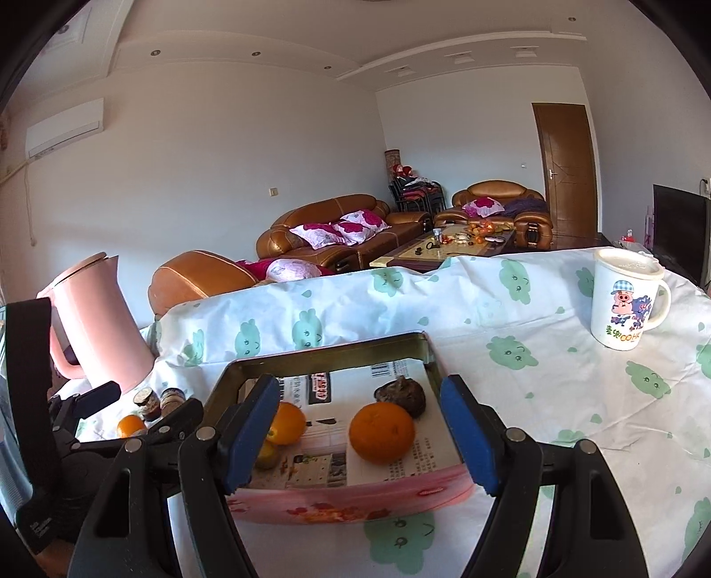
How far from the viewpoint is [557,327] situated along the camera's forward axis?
0.886 feet

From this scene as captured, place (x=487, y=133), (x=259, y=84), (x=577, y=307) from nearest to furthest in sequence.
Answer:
(x=577, y=307) → (x=259, y=84) → (x=487, y=133)

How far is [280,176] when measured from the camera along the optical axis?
2.765 meters

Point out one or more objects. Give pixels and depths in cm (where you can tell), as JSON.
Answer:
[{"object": "mug", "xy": [625, 303]}, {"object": "tin tray", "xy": [330, 351], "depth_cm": 25.7}]

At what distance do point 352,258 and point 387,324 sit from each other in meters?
2.073

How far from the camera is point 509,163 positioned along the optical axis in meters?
3.284

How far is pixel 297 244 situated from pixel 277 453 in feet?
8.081

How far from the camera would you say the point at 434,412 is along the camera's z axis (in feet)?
0.695

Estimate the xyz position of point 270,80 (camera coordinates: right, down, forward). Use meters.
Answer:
(-1.071, -2.746, 2.337)

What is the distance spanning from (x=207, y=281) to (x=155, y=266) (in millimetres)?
1285

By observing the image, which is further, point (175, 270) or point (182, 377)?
point (175, 270)

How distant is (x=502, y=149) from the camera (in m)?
3.248

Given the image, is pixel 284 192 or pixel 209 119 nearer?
pixel 209 119

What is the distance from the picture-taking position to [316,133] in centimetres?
306.0

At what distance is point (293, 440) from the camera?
192 millimetres

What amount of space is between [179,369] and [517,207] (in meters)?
3.726

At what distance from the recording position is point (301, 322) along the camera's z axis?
13.95 inches

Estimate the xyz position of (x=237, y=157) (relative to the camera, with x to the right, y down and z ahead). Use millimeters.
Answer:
(-1239, -1528, 2309)
